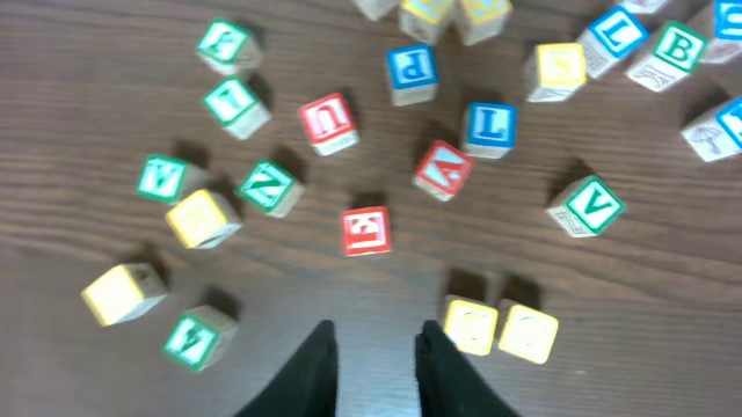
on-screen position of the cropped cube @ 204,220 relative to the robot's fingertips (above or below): above
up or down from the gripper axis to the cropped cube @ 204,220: down
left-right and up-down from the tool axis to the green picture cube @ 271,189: left 6.9 cm and down 2.8 cm
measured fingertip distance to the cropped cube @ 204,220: 19.9 cm
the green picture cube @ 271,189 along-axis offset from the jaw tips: 16.5 cm
